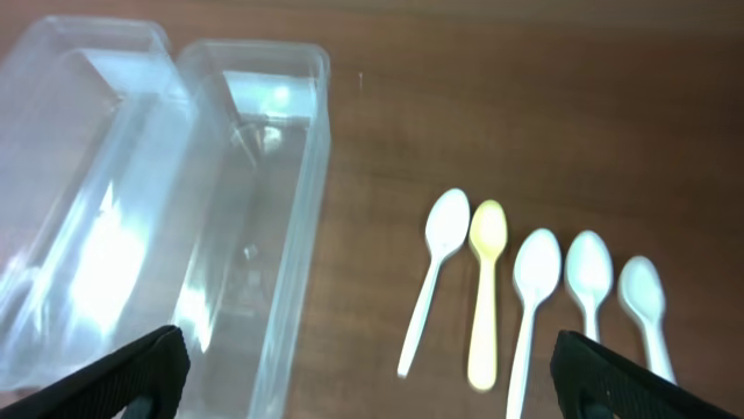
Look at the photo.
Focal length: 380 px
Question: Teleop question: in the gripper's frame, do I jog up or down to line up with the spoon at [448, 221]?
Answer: down

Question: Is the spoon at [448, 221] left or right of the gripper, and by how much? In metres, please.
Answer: 0.072m right

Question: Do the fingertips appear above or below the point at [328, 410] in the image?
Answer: above

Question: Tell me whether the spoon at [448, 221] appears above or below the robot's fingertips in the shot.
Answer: above

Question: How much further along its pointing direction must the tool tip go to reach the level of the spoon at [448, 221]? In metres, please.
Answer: 0.241m

